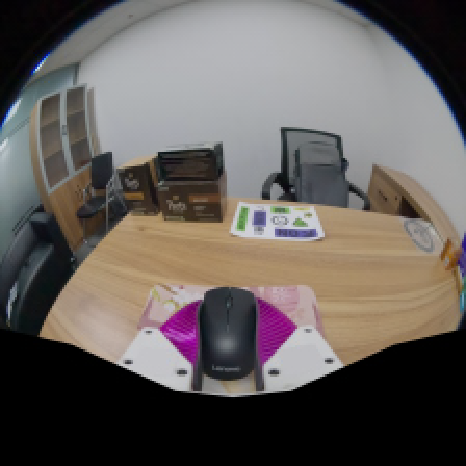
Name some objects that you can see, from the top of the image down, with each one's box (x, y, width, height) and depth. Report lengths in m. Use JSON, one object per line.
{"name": "black chair", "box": [262, 127, 108, 83], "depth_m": 0.903}
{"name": "black office chair", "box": [77, 152, 50, 93], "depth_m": 1.461}
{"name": "brown cardboard box", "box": [116, 156, 44, 58], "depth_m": 0.391}
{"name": "brown cardboard box", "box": [158, 171, 69, 52], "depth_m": 0.396}
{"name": "sticker sheet", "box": [231, 202, 94, 39], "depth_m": 0.412}
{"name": "pink mouse pad", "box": [137, 283, 188, 54], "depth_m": 0.241}

